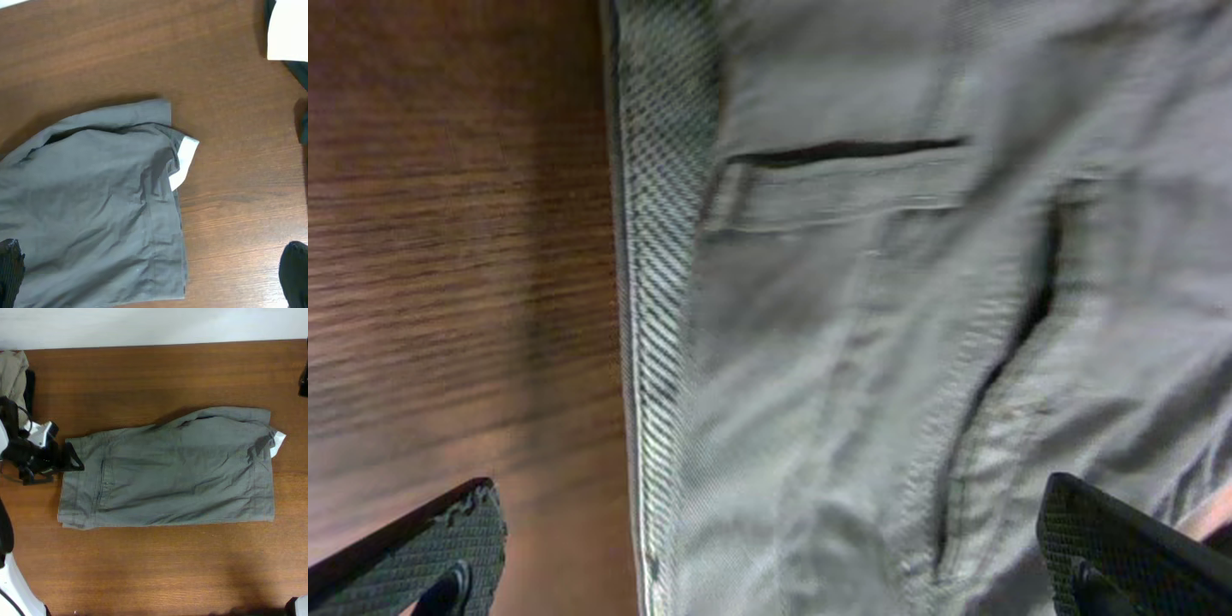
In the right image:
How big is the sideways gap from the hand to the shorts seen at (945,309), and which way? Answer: My estimate is 5.0 cm right.
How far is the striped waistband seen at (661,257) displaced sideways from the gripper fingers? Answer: For the striped waistband seen at (661,257): 2.1 cm left.
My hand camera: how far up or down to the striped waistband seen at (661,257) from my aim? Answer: Around 3.3 cm up, I think.
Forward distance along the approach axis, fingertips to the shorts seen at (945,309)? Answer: Close to 7.3 cm.
